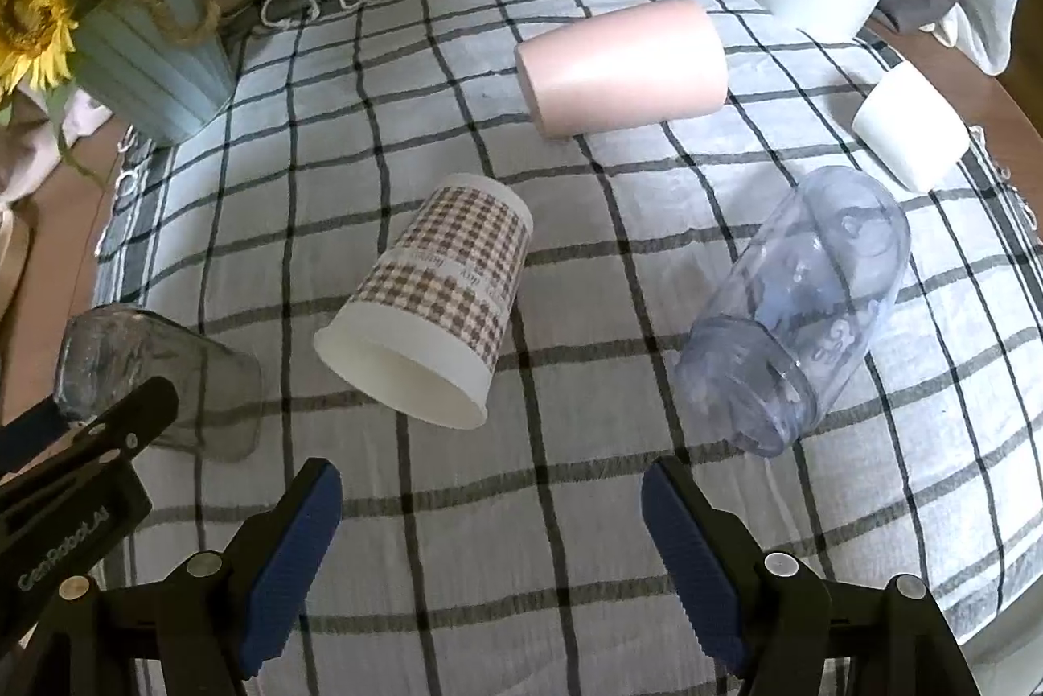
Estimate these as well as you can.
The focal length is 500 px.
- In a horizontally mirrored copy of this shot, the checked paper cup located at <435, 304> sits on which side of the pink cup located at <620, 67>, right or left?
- Right
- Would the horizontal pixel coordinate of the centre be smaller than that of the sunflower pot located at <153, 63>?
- No
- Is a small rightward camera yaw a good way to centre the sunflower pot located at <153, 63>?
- No
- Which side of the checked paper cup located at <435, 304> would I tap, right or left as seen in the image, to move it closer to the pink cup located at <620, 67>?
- Left
